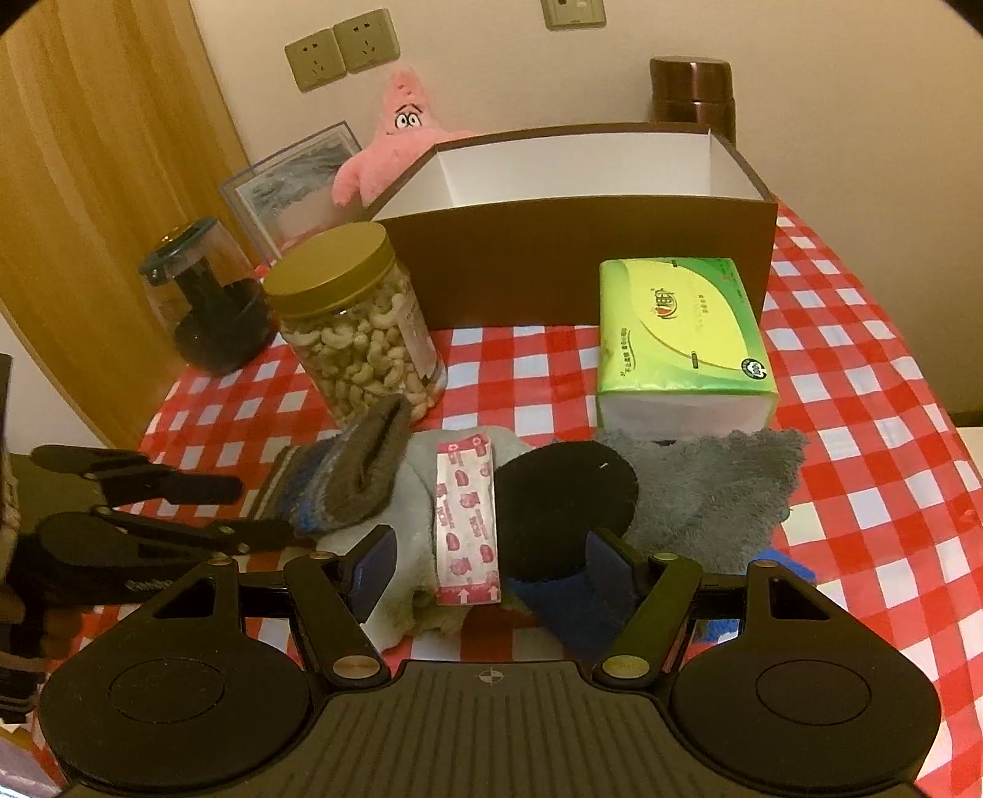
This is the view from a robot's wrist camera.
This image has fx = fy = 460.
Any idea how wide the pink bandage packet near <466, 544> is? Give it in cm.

3.0 centimeters, roughly.

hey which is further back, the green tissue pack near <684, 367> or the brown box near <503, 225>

The brown box is the more distant one.

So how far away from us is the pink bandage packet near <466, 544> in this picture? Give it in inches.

Estimated at 8.4 inches.

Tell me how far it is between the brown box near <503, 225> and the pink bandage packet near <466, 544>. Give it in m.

About 0.234 meters.

